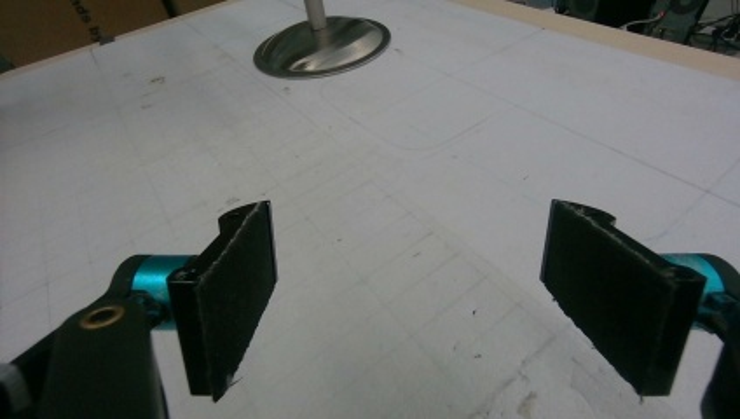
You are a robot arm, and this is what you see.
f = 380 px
Q: Which sits closer to the camera, the spot at (89, 320) or the spot at (100, 194), in this frame?
(A) the spot at (89, 320)
(B) the spot at (100, 194)
A: (A) the spot at (89, 320)
Q: Camera distance of the spot at (524, 39)?
(A) 0.72 m
(B) 0.18 m
(C) 0.36 m
(D) 1.42 m
A: (C) 0.36 m
Q: does the spot at (486, 313) sit further than 0.07 m away from the lens
(A) Yes
(B) No
A: (A) Yes
Q: In the actual world, the spot at (100, 194) is how far from the spot at (89, 320)?
(A) 0.26 m
(B) 0.53 m
A: (A) 0.26 m
